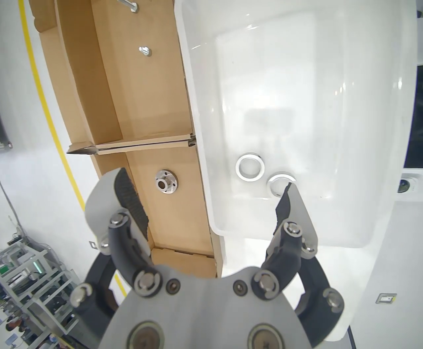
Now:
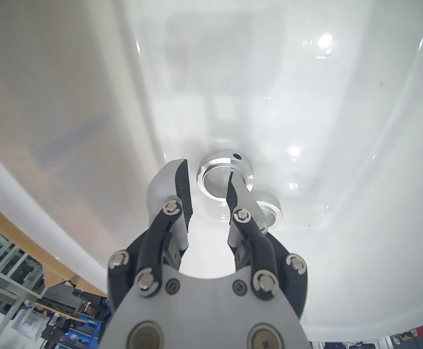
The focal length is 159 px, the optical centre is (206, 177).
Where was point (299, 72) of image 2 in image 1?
[290, 108]
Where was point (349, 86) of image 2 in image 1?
[315, 110]
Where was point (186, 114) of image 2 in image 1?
[241, 130]
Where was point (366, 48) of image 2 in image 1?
[318, 94]
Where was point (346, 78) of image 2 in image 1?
[313, 107]
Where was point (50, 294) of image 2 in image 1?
[75, 332]
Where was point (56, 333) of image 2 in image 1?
out of view
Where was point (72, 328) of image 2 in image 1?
out of view
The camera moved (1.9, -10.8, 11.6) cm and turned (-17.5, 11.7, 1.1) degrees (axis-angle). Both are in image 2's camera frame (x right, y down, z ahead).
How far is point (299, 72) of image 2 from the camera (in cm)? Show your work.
Match in image 1: (290, 108)
Lens distortion: too large to triangulate
Estimated depth ≈ 9.6 cm
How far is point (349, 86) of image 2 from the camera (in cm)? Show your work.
Match in image 1: (315, 110)
Lens distortion: too large to triangulate
Estimated depth ≈ 9.4 cm
